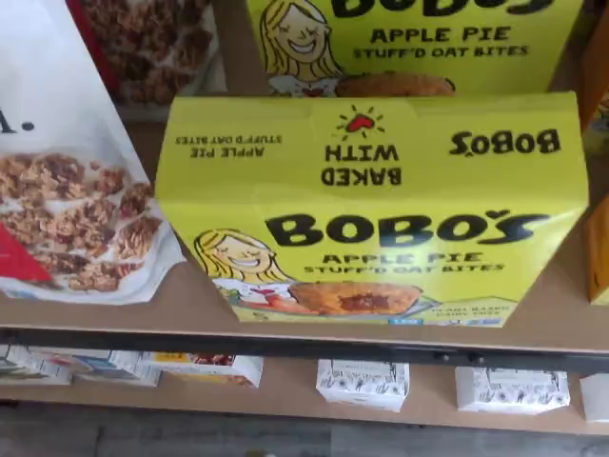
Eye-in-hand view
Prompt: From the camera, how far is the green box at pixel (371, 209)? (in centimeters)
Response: approximately 21 cm

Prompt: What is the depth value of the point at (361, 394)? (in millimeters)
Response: approximately 800 mm

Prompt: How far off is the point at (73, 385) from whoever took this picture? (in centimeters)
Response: approximately 102 cm

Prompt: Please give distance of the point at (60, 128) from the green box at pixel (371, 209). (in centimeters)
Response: approximately 14 cm

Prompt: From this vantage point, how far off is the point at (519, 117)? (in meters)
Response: approximately 0.21 m

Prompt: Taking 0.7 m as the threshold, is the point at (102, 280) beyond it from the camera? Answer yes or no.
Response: no

